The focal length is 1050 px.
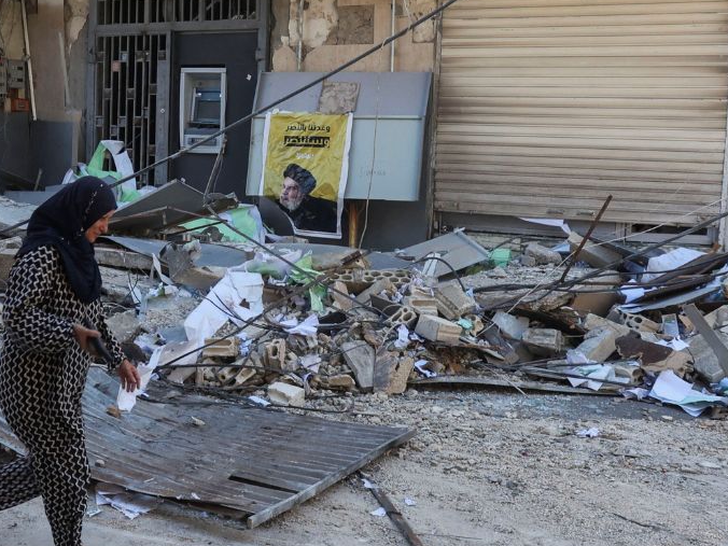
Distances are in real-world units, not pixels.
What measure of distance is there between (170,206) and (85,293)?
632 centimetres

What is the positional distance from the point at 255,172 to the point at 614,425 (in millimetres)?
6033

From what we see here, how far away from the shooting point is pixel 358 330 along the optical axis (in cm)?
735

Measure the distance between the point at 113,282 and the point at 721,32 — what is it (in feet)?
19.4

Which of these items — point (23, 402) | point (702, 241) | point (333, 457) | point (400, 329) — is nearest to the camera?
point (23, 402)

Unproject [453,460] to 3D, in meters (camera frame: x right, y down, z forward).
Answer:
(0.43, 0.93, 5.43)

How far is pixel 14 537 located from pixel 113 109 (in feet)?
30.0

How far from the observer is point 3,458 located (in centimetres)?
495

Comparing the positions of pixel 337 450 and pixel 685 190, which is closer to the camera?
pixel 337 450

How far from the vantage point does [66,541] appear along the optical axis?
3.71 m

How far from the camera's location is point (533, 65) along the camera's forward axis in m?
10.6

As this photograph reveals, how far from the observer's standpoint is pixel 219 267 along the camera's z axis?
8.88m

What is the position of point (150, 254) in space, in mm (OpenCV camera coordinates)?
(-1874, -162, 9002)

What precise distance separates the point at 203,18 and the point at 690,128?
5431 millimetres

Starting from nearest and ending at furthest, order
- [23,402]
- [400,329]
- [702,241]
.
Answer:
1. [23,402]
2. [400,329]
3. [702,241]

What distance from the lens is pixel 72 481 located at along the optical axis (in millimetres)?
3682

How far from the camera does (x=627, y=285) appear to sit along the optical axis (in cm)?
847

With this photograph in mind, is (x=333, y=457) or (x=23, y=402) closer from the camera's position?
(x=23, y=402)

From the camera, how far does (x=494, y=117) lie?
10.9 metres

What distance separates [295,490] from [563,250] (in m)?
5.94

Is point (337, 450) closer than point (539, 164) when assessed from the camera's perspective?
Yes

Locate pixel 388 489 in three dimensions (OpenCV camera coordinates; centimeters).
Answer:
(9, 98, 490)

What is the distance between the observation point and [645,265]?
30.3 feet
